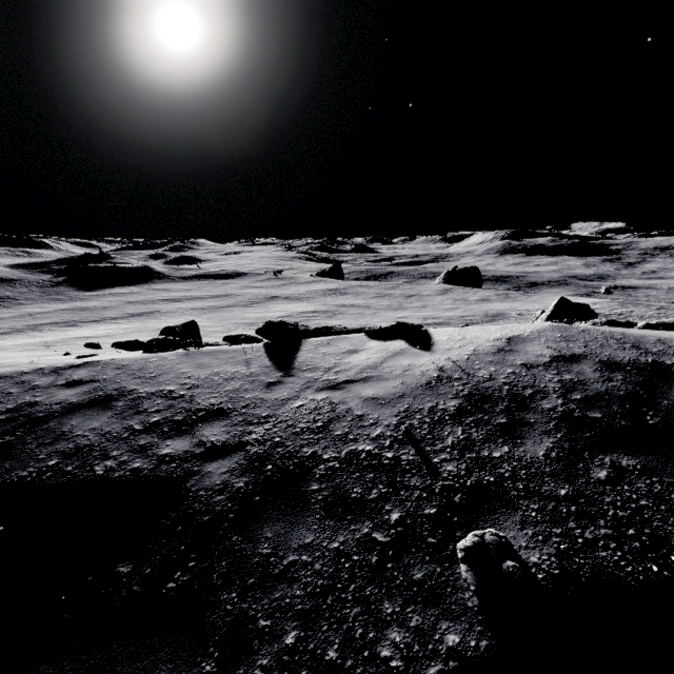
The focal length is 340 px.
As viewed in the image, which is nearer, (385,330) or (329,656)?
(329,656)

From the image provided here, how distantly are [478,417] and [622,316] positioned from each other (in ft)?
190

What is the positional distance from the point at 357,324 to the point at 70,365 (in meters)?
41.6

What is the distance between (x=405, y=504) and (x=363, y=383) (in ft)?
8.72

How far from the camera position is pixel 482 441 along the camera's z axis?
430 centimetres

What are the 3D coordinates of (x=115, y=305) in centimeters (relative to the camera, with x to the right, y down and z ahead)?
(-4687, -657, 7125)

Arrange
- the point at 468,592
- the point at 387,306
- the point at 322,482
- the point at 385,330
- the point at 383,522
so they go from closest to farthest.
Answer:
1. the point at 468,592
2. the point at 383,522
3. the point at 322,482
4. the point at 385,330
5. the point at 387,306

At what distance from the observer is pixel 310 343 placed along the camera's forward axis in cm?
856

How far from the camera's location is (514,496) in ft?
11.6

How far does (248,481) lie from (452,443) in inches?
103

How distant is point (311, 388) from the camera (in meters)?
6.35

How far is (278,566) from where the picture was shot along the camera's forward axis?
10.4ft

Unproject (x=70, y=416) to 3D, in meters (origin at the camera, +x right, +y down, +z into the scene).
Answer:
(-4.46, 1.33, 5.63)

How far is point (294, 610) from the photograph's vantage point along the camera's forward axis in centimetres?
284

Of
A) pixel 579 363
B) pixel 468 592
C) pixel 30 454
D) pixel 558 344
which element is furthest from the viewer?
pixel 558 344

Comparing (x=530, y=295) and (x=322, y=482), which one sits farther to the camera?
(x=530, y=295)

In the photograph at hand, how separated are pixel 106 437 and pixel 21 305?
93155 mm

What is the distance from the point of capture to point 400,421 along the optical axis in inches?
190

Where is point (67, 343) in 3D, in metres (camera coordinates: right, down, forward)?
(-29.12, 0.74, 36.47)

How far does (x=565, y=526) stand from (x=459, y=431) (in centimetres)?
152

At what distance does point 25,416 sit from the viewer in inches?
224

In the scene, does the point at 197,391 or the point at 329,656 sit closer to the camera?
the point at 329,656

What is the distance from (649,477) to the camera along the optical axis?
3605 mm
